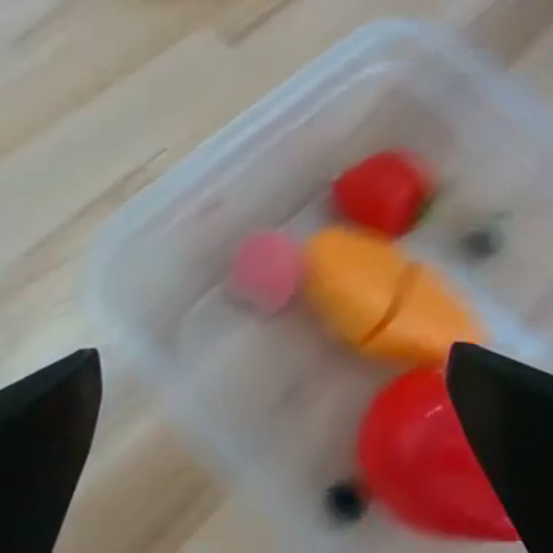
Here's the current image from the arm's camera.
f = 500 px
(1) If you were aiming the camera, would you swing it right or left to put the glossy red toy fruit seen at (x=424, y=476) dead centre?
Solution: Right.
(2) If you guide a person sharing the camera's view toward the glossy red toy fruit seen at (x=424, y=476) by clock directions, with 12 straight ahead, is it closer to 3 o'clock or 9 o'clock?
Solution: 3 o'clock.
